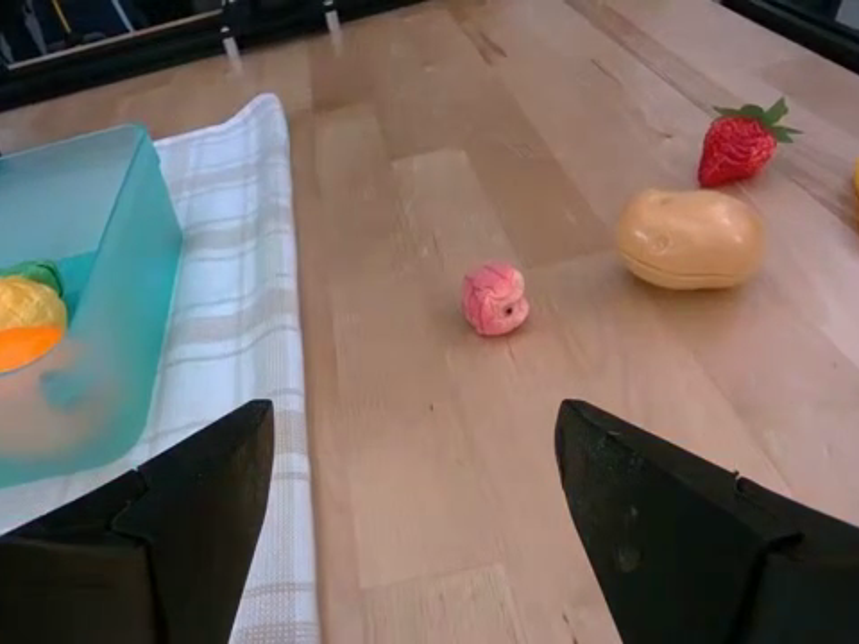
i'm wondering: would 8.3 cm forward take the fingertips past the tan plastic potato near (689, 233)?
Nope
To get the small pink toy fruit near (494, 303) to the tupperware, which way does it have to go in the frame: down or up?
Up
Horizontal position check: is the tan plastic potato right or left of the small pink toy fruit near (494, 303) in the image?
Right
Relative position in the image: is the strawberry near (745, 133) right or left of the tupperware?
Right
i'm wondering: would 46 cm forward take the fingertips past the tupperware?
Yep
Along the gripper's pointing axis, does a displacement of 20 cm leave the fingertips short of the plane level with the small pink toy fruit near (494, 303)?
Nope
